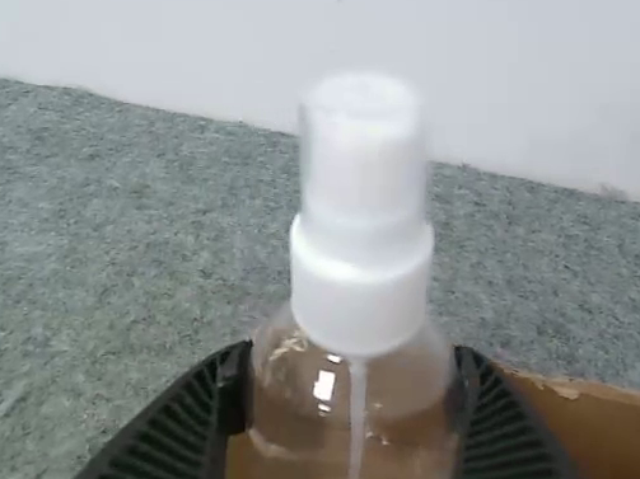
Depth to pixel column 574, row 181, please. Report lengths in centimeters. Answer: Somewhere near 36.8 cm.
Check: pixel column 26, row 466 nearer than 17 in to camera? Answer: yes
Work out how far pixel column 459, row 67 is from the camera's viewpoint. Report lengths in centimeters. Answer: 34.7 cm from the camera.
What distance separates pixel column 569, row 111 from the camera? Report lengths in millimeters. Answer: That's 343 mm.
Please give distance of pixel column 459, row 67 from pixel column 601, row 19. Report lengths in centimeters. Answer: Close to 7.9 cm.
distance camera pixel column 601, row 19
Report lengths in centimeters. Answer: Looks like 30.4 cm.
